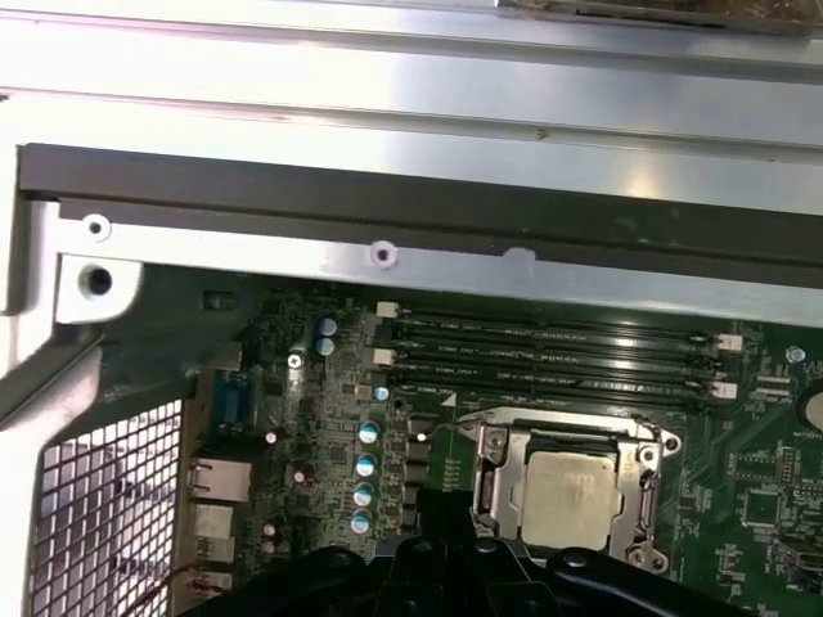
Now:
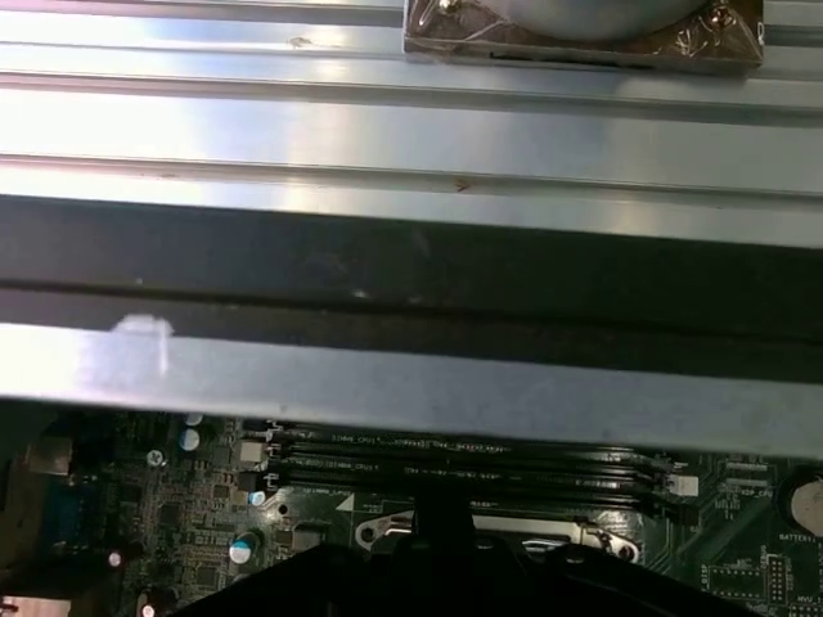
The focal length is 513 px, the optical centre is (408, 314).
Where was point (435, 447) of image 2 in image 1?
[522, 357]
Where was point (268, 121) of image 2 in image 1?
[372, 70]
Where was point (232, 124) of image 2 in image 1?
[340, 72]
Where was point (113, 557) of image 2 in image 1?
[270, 436]
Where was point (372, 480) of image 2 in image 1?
[472, 382]
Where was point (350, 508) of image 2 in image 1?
[453, 404]
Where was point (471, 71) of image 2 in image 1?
[557, 27]
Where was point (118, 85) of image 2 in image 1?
[236, 32]
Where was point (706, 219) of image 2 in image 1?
[758, 170]
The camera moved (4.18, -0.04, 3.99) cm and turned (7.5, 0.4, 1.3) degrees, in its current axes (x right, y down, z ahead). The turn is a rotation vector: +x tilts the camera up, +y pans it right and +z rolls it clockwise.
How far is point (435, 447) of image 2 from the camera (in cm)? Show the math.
Same point in image 1: (522, 357)
Lens distortion: small
With the camera's turn undone = (522, 357) rotated by (-7.5, -0.4, -1.3) degrees = (522, 423)
Disparity in x = 522 - 435 = 87 px
Pixels from centre = 522 - 408 = 114 px
Depth = (focal length × move right - pixels from centre × move ahead) / disparity = (513 × 4.18 - 114 × 3.99) / 87 = (2144.34 - 454.86) / 87 = 1689.48 / 87 = 19.4 cm
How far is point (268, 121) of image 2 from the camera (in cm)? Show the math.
Same point in image 1: (372, 70)
Lens distortion: small
With the camera's turn undone = (372, 70) rotated by (-7.5, -0.4, -1.3) degrees = (366, 149)
Disparity in x = 366 - 268 = 98 px
Pixels from centre = 366 - 408 = -42 px
Depth = (focal length × move right - pixels from centre × move ahead) / disparity = (513 × 4.18 - (-42) × 3.99) / 98 = (2144.34 - (-167.58)) / 98 = 2311.92 / 98 = 23.6 cm
